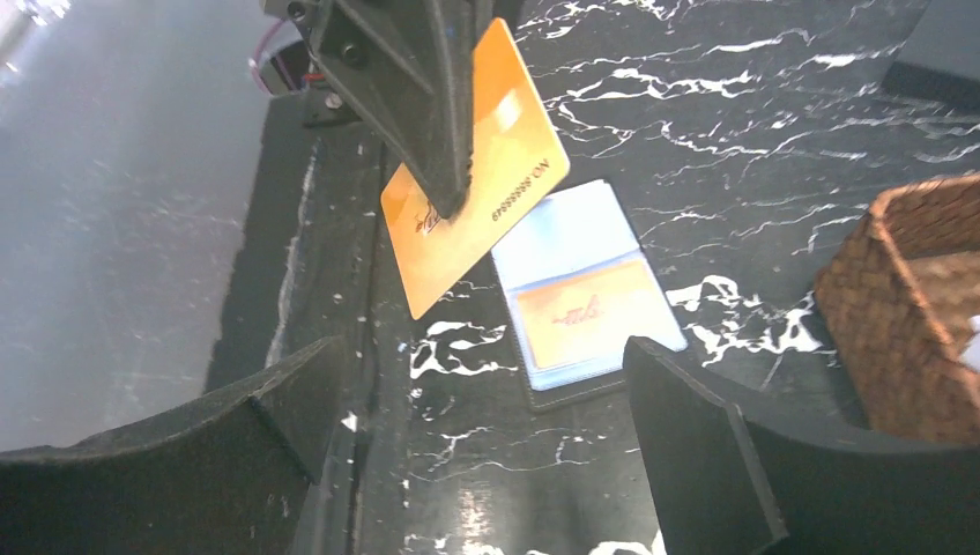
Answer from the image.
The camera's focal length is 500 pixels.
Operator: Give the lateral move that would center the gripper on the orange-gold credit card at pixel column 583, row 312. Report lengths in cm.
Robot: 6.2 centimetres to the right
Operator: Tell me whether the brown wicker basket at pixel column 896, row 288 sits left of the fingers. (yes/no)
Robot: no
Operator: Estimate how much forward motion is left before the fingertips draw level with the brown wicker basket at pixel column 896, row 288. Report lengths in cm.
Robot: about 6.1 centimetres
